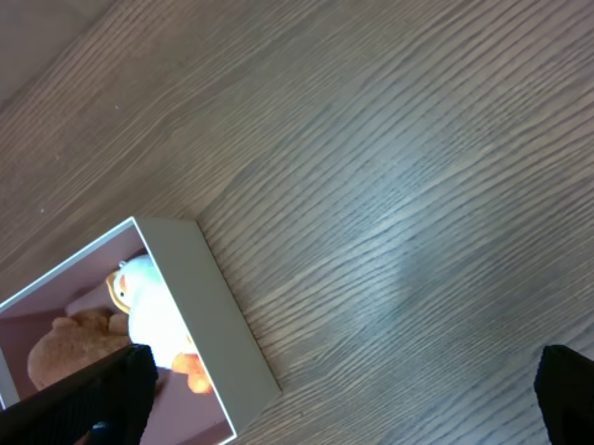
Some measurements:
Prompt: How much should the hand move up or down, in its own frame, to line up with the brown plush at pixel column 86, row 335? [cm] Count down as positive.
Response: 17.1

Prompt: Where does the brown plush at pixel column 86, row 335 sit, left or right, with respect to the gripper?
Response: left

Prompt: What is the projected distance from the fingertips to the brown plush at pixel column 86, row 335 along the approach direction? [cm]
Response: 20.9

